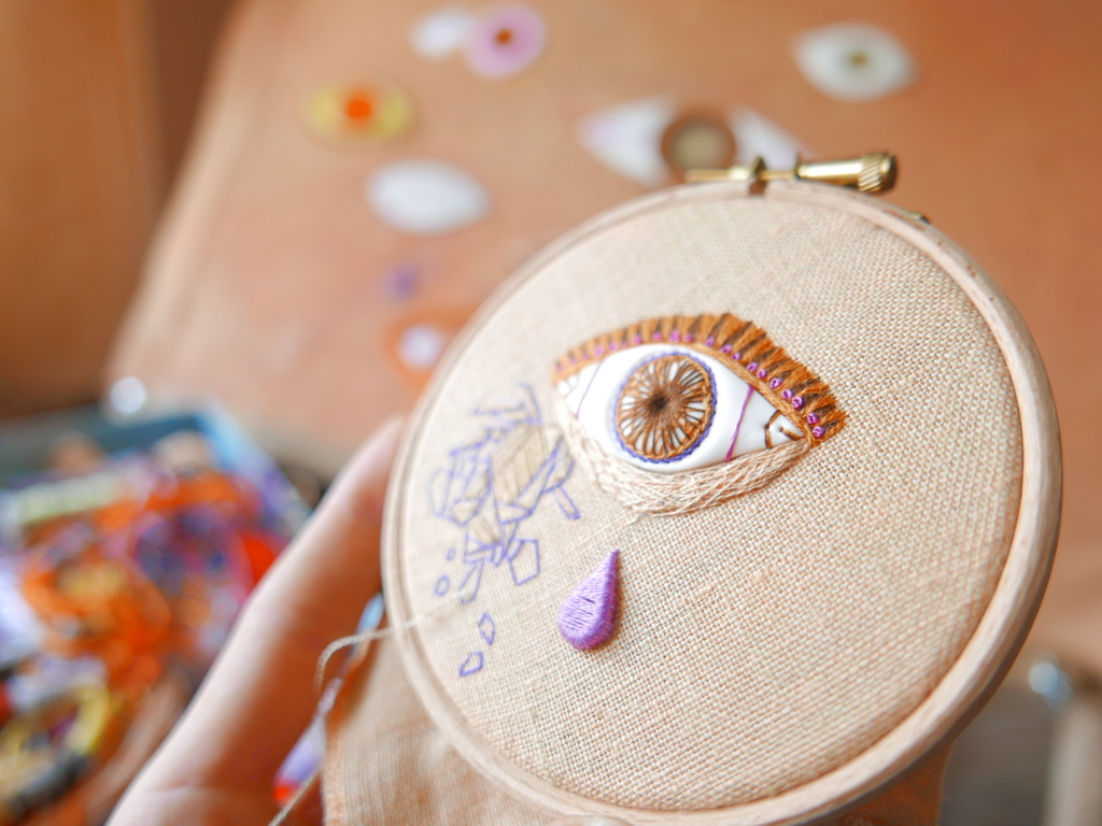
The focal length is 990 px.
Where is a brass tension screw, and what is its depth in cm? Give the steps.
Location: (824, 172)
Edges: (686, 174), (898, 172)
Size in the image = sqrt((898 - 686)^2 + (174 - 172)^2) = 212 px
True size ≈ 4.1 cm
Depth = focal length * true size / size in the image = 990 * 4.1 / 212 = 19.1 cm
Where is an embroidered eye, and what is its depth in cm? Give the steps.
Location: (691, 409)
Edges: (565, 404), (843, 413)
Size in the image = sqrt((843 - 565)^2 + (413 - 404)^2) = 278 px
True size ≈ 5.0 cm
Depth = focal length * true size / size in the image = 990 * 5.0 / 278 = 17.8 cm
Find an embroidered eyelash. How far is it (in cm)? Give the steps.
Location: (736, 357)
Edges: (573, 349), (844, 412)
Size in the image = sqrt((844 - 573)^2 + (412 - 349)^2) = 278 px
True size ≈ 4.9 cm
Depth = focal length * true size / size in the image = 990 * 4.9 / 278 = 17.4 cm
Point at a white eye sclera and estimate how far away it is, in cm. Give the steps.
Location: (674, 410)
Edges: (559, 387), (801, 431)
Size in the image = sqrt((801 - 559)^2 + (431 - 387)^2) = 246 px
True size ≈ 4.4 cm
Depth = focal length * true size / size in the image = 990 * 4.4 / 246 = 17.7 cm
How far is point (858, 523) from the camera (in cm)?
16.2
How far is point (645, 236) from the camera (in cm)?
20.6
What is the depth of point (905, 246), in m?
0.177
